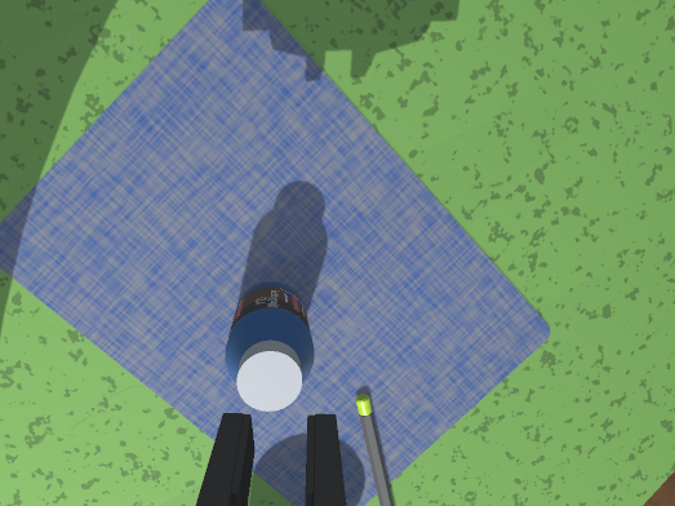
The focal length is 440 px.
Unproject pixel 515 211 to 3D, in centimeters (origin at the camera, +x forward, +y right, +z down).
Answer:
(30.6, 12.0, -2.8)

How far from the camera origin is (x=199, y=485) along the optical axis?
1.020 ft

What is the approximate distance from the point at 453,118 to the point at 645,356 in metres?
0.233

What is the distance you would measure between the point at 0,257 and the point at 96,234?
0.059 meters

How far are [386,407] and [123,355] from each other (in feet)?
0.604

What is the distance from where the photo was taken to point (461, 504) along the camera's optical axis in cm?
34.4

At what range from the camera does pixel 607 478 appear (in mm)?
358

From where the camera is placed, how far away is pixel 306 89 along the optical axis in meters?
0.271

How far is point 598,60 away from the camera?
0.295 metres

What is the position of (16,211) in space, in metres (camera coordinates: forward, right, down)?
(0.260, -0.193, -0.025)

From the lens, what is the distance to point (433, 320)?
311mm

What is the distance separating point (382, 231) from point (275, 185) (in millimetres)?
76

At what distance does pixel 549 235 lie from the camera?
0.312 metres

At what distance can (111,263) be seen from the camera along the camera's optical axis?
27.3 cm
